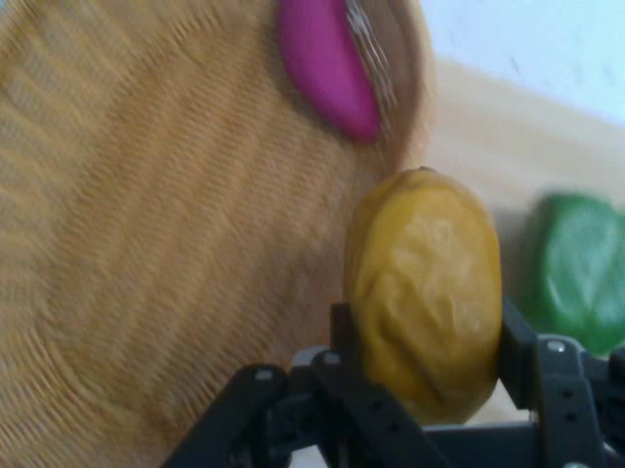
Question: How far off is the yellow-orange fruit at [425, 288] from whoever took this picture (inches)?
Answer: 6.0 inches

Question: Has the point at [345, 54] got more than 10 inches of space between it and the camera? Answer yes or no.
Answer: yes

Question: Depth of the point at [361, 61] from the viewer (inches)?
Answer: 14.3 inches

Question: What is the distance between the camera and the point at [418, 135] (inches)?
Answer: 12.2 inches

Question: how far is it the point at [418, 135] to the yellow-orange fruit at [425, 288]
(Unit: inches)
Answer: 6.8 inches

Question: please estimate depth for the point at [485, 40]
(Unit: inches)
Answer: 15.1 inches

